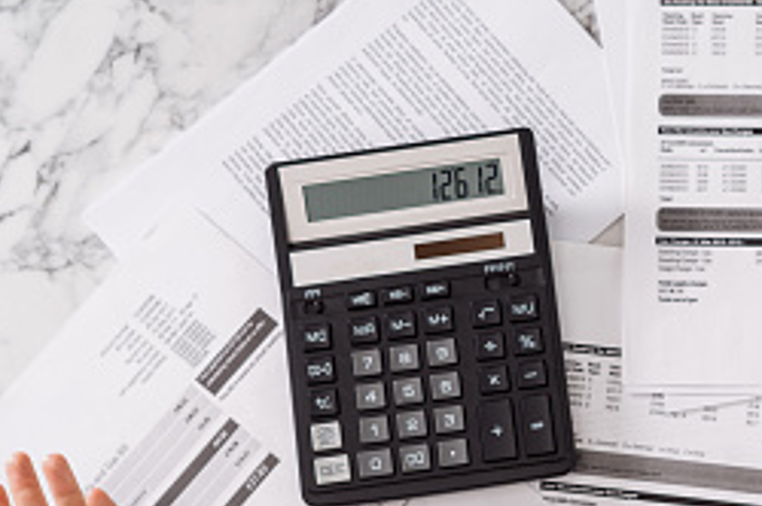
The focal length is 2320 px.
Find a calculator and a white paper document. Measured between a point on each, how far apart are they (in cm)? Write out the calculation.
Calculator: pixel (419, 318), depth ≈ 134.7 cm
White paper document: pixel (242, 504), depth ≈ 136.5 cm
Offset in the image plane ≈ 15.2 cm
Depth offset = 136.5 - 134.7 = 1.8 cm
Distance = √(offset in the image plane² + depth offset²) = √(15.2² + 1.8²) = 15.3 cm
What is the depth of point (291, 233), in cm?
135.6
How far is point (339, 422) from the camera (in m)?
1.343
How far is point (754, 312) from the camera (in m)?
1.375
